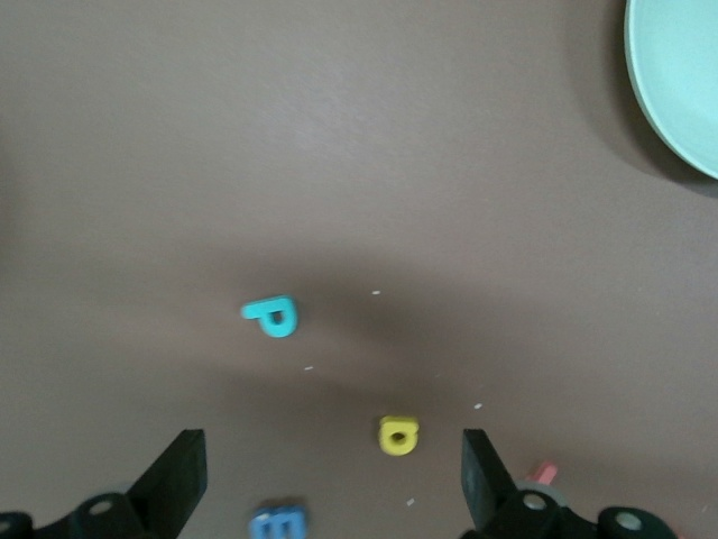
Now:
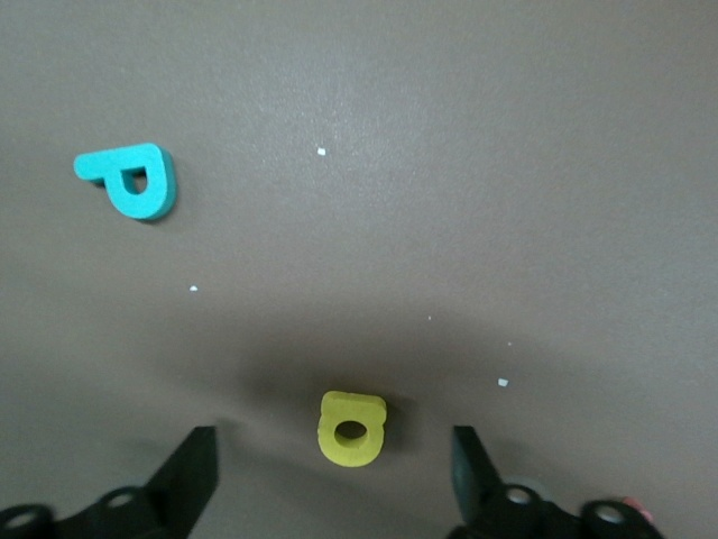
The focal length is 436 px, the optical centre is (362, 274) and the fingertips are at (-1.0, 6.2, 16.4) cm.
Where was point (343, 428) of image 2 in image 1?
[394, 436]
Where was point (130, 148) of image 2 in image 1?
[273, 301]
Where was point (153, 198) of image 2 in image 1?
[285, 327]
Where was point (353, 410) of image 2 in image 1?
[400, 426]
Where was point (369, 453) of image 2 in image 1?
[409, 447]
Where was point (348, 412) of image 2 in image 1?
[397, 428]
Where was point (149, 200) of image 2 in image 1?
[284, 328]
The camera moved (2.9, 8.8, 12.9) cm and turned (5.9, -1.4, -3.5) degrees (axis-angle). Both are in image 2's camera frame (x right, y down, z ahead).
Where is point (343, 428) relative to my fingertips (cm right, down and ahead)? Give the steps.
Same point in image 1: (394, 436)
Lens distortion: small
Corrected for the turn = (394, 436) rotated by (-5.9, 1.4, 3.5) degrees = (395, 492)
Parallax in y = 492 - 428 = 64 px
Pixels from centre = 492 - 274 = 218 px
Depth = (focal length · move down - pixels from centre · move ahead) / parallax = (436 · 8.8 - 218 · 12.9) / 64 = (3836.8 - 2812.2) / 64 = 1024.6 / 64 = 16.0 cm
Right of the camera = (x - centre x) · depth / focal length = (343 - 362) · 16.0 / 436 = -0.7 cm
Down from the camera = (y - centre y) · depth / focal length = (428 - 274) · 16.0 / 436 = 5.7 cm
From the fingertips = (right, down, depth) - fingertips = (-0.7, 5.7, 16.0) - (-1.0, 6.2, 16.4) = (0.3, -0.5, -0.4) cm
Would closing now pinch that exact spot? yes
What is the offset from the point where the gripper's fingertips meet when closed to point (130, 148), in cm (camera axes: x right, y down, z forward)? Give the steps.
Same point in image 1: (273, 301)
Lens distortion: small
Corrected for the turn = (273, 301) rotated by (-5.9, 1.4, 3.5) degrees = (280, 341)
Parallax in y = 341 - 148 = 193 px
Pixels from centre = 341 - 274 = 67 px
Depth = (focal length · move down - pixels from centre · move ahead) / parallax = (436 · 8.8 - 67 · 12.9) / 193 = (3836.8 - 864.3) / 193 = 2972.5 / 193 = 15.4 cm
Right of the camera = (x - centre x) · depth / focal length = (130 - 362) · 15.4 / 436 = -8.2 cm
Down from the camera = (y - centre y) · depth / focal length = (148 - 274) · 15.4 / 436 = -4.5 cm
From the fingertips = (right, down, depth) - fingertips = (-8.2, -4.5, 15.4) - (-1.0, 6.2, 16.4) = (-7.2, -10.7, -1.0) cm
Would closing now pinch that exact spot? no
